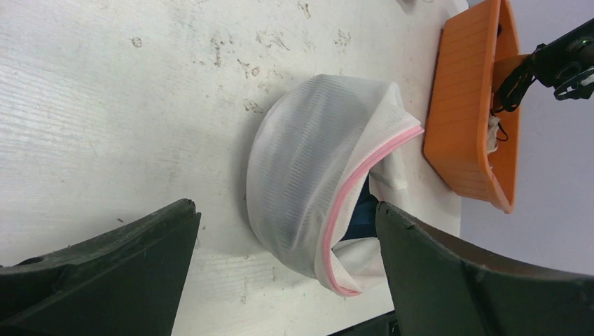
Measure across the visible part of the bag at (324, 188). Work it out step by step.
Physical span ≈ 15.7 cm
Opposite edges: (304, 274), (351, 78)
Span in pixels = √((351 - 304)² + (274 - 78)²) = 202 px
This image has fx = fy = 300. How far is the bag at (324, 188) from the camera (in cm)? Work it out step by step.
Distance from the camera = focal length × physical span / span in pixels = 300 × 15.7 / 202 = 23.3 cm
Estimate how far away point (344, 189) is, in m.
0.177
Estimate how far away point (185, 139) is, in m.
0.224
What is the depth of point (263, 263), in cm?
27.7
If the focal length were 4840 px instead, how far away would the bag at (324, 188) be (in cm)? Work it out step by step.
Distance from the camera = focal length × physical span / span in pixels = 4840 × 15.7 / 202 = 376.2 cm
